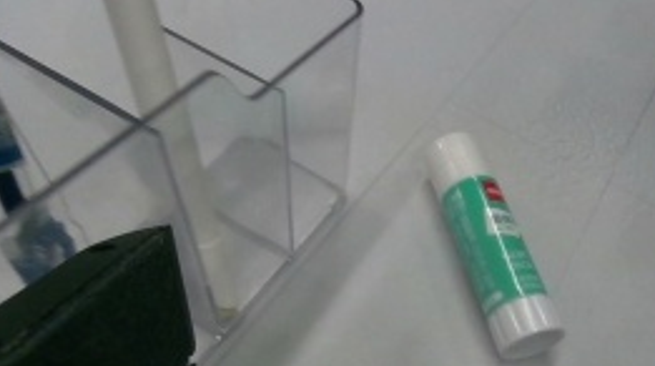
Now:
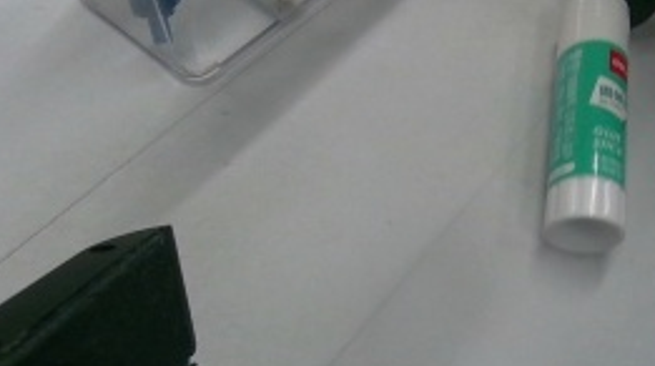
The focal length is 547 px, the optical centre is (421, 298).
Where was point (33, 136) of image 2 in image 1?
out of view
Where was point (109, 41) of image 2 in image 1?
out of view
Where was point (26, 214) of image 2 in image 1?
out of view
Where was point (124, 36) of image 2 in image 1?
out of view
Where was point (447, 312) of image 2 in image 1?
out of view
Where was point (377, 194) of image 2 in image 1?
out of view
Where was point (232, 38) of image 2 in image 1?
out of view
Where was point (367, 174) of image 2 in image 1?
out of view
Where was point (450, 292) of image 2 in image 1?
out of view
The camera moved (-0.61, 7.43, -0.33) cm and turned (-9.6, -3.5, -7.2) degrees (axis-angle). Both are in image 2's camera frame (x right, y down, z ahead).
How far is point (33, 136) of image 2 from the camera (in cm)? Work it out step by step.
Same point in image 1: out of view, so can't triangulate
Estimated depth ~ 16.9 cm
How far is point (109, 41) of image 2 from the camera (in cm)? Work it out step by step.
Same point in image 1: out of view, so can't triangulate
Estimated depth ~ 18.6 cm
